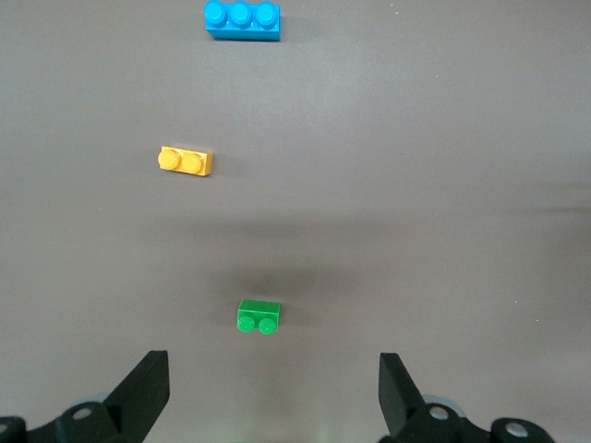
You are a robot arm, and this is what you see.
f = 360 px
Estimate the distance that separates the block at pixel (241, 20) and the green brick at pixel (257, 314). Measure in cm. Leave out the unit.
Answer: 40.9
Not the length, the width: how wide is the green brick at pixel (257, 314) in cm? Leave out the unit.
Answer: 4.2
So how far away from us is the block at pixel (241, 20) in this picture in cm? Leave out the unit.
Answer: 44.7
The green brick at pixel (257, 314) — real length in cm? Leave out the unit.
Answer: 6.4
